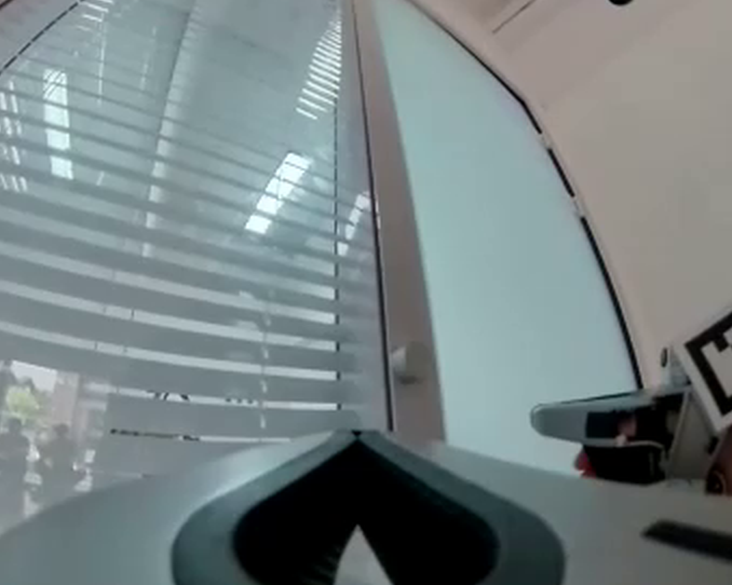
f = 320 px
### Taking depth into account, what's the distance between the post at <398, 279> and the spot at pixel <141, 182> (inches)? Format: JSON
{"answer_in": 8.4}

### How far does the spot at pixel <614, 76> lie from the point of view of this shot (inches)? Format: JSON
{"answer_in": 46.4}

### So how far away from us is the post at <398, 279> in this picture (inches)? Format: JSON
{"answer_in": 11.0}

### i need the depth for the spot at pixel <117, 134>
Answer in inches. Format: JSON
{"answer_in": 7.3}

